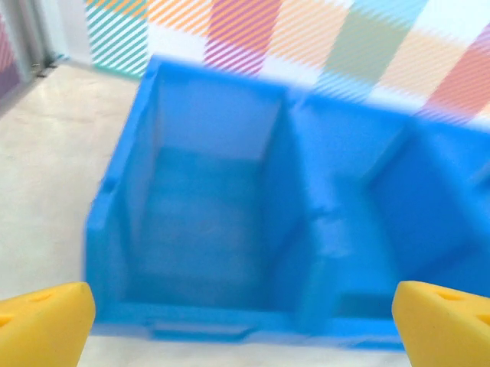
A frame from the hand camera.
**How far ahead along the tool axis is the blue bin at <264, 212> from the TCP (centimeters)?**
21.4 cm.

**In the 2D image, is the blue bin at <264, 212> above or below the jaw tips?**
Above.

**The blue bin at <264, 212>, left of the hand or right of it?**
Right.

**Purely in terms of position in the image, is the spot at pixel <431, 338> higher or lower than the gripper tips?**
Lower.

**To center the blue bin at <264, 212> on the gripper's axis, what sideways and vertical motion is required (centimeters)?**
Right by 2.6 cm; down by 9.9 cm.

